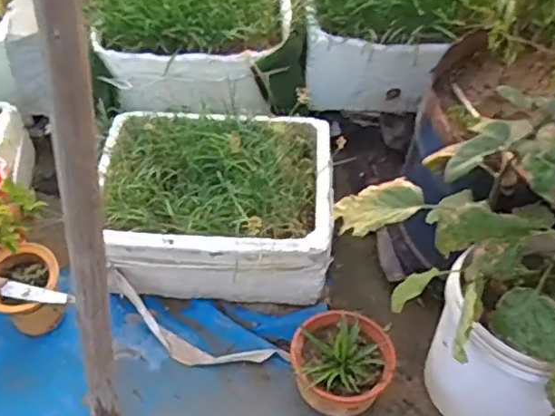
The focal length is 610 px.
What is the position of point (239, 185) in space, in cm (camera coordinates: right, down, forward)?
(-8.6, -5.0, 137.0)

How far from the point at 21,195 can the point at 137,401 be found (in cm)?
55.6

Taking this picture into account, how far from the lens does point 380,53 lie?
5.397ft

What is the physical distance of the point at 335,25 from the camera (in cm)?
163.9

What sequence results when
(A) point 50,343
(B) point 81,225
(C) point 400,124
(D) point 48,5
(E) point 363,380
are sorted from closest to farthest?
(D) point 48,5
(B) point 81,225
(E) point 363,380
(A) point 50,343
(C) point 400,124

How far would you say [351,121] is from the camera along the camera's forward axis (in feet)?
5.94

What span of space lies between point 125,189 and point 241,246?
30.0cm

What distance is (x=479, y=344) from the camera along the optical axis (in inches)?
43.18

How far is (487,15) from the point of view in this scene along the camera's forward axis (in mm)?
1525

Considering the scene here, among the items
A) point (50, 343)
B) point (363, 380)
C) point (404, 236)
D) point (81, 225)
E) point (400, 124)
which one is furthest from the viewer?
point (400, 124)

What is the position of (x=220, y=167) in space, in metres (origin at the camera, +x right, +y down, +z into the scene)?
(-0.132, -0.094, 1.405)

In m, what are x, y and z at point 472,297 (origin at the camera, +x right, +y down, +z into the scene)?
(0.322, 0.151, 1.040)

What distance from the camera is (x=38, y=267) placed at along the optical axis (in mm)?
1393

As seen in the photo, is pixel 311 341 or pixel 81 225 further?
pixel 311 341

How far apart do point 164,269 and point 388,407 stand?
59.7cm

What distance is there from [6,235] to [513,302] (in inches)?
42.37

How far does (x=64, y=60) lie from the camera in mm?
764

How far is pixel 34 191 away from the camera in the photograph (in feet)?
5.32

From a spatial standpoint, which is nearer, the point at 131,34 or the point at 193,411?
the point at 193,411

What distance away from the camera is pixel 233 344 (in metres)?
1.44

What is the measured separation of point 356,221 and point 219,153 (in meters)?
0.41

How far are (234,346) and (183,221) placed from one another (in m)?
0.34

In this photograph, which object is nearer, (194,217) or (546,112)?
(546,112)
